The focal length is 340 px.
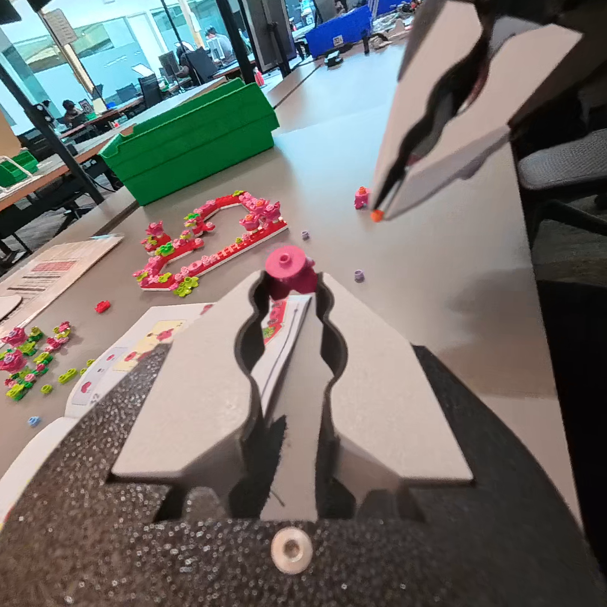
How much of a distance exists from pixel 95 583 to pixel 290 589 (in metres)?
0.026

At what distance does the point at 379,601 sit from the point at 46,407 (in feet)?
1.030

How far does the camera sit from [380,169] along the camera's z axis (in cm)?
18.5

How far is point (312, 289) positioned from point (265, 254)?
0.699 ft

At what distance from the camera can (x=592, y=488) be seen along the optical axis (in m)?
0.225

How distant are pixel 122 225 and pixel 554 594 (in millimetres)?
647

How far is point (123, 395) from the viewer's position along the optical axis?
7.7cm

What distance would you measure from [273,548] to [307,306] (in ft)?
0.699

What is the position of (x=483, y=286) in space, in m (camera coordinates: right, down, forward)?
(0.113, -0.011, 0.223)

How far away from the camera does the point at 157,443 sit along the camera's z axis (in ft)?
0.218

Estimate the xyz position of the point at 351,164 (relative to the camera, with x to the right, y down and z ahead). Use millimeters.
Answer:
(59, -177, 446)

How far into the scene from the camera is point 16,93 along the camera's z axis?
0.613 meters

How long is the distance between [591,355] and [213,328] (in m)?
0.314

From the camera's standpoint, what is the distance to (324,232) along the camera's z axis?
0.337 meters

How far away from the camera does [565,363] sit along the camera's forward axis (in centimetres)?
28.5

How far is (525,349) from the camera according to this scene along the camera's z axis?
182 mm

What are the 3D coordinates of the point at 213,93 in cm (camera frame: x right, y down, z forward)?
(-18.6, -42.7, 70.4)

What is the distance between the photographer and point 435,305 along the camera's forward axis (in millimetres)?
223
